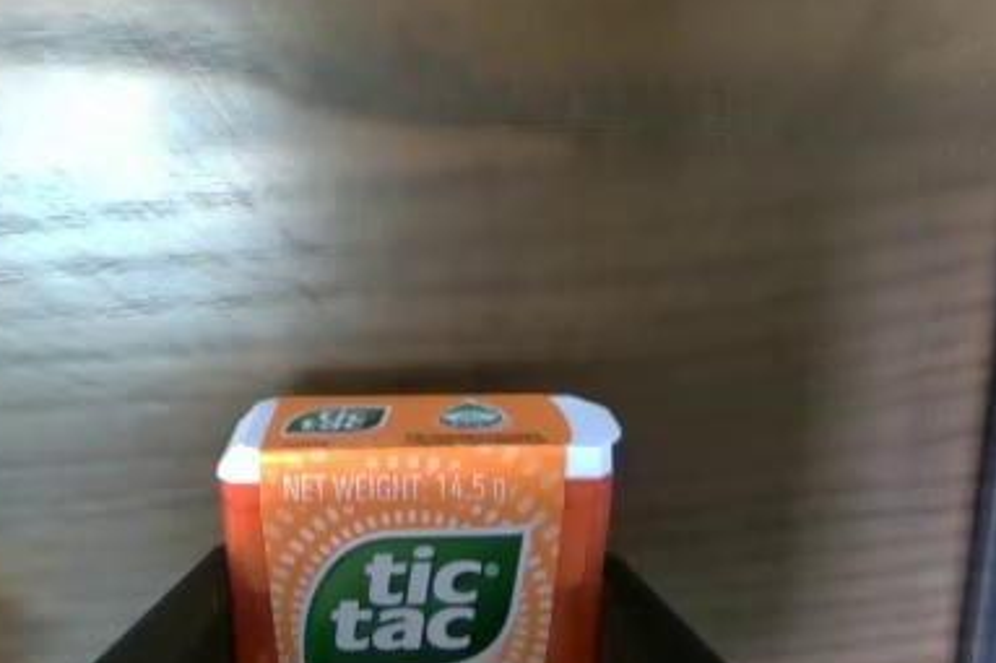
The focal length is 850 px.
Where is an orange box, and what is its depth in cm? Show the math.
Position in the image: (419, 513)
Edge pixels: (232, 575), (602, 575)
Apparent span = 602 − 232 = 370 px
Real span ≈ 3.6 cm
Distance from the camera = focal length × real span ÷ apparent span = 850 × 3.6 ÷ 370 = 8.3 cm
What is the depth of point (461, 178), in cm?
10.4
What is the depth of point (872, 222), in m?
0.107
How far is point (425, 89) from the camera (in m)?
0.101
